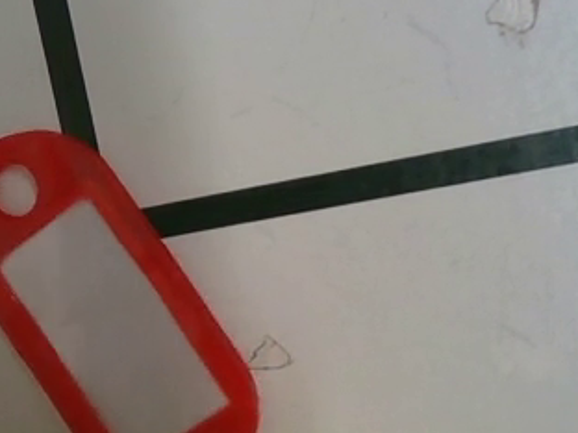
1. How far is the red tag seen at (104, 324) from where the picture was taken? Tell me briefly.
Measured from the camera, the red tag seen at (104, 324) is 87 millimeters away.
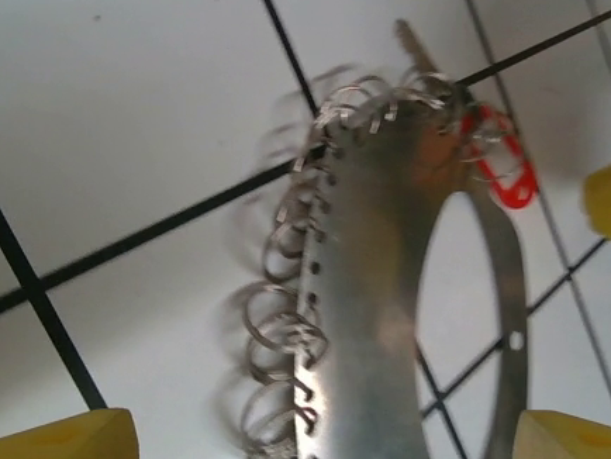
2. How far is the surface at (459, 10) from where the picture was taken? Tell me briefly.
Measured from the camera, the surface at (459, 10) is 230 millimeters away.
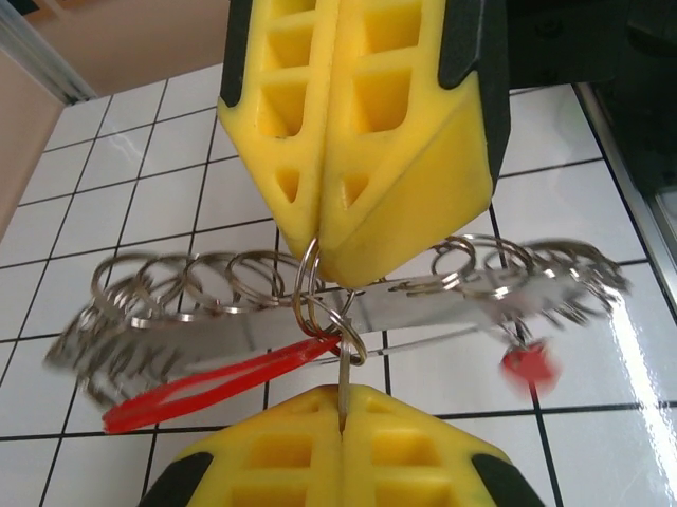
3. How far is the surface at (243, 124) from where the picture was taken? Tell me briefly.
Measured from the camera, the surface at (243, 124) is 82 millimeters away.
